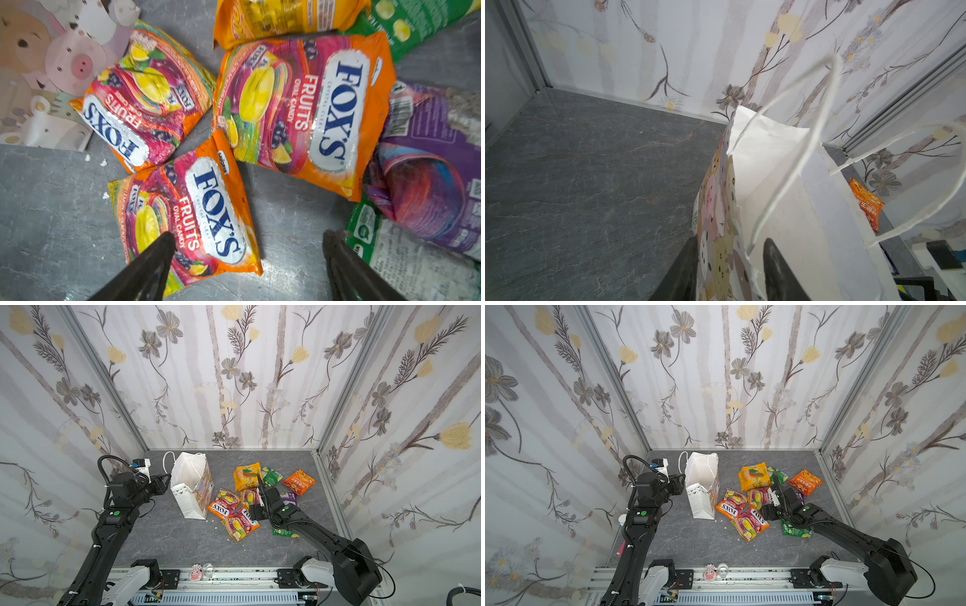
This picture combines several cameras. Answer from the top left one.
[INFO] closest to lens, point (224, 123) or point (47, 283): Point (224, 123)
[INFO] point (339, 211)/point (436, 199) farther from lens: Point (339, 211)
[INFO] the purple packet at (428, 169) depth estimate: 124 millimeters
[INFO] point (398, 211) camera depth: 126 millimeters
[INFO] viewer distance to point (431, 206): 120 millimeters
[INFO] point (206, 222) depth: 156 millimeters
